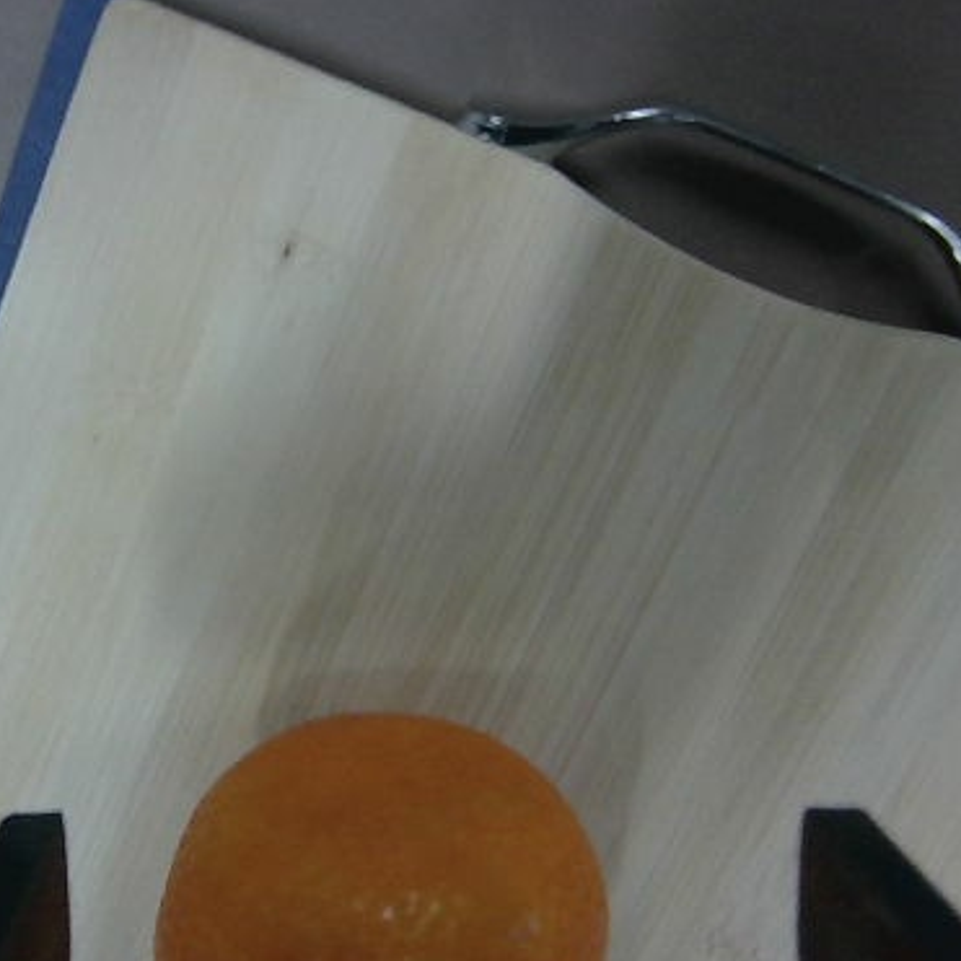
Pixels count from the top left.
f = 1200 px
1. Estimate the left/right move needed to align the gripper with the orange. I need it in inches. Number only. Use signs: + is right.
-0.2
